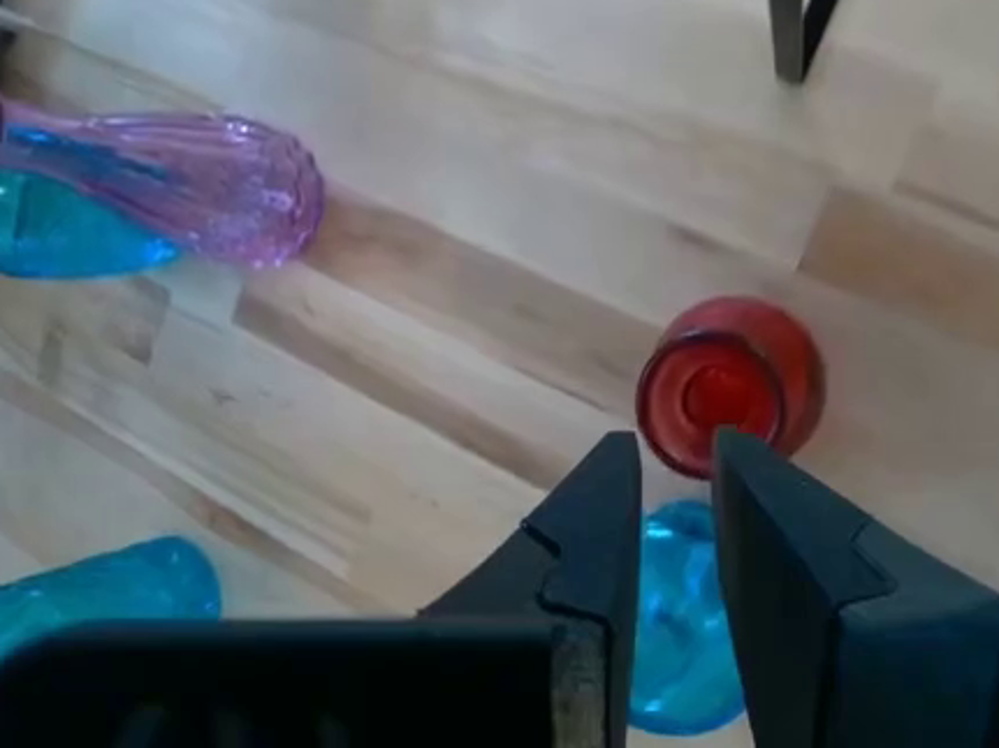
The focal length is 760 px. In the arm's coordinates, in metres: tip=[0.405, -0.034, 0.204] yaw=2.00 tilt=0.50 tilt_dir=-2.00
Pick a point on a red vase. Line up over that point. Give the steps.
Red vase: pixel (731, 387)
Spot straight below the gripper: (773, 404)
Error right in the image ≈ -0.011 m
Error up in the image ≈ 0.004 m
Image right, in the arm's axes = (cos(yaw), sin(yaw)) = (cos(2.00), sin(2.00)) = (-0.416, 0.909)
Image up, in the arm's axes = (-sin(yaw), cos(yaw)) = (-0.909, -0.416)
Move = error right × image right + error up × image up = -0.011 × (-0.416, 0.909) + 0.004 × (-0.909, -0.416) = (0.001, -0.012) m
New position = tip + move = (0.405, -0.034) + (0.001, -0.012) = (0.406, -0.046) m
Distance to move = √(0.001² + (-0.012)²) = 0.012 m
Lined up before the move (within 0.02 m)? 0.012 < 0.02, so yes
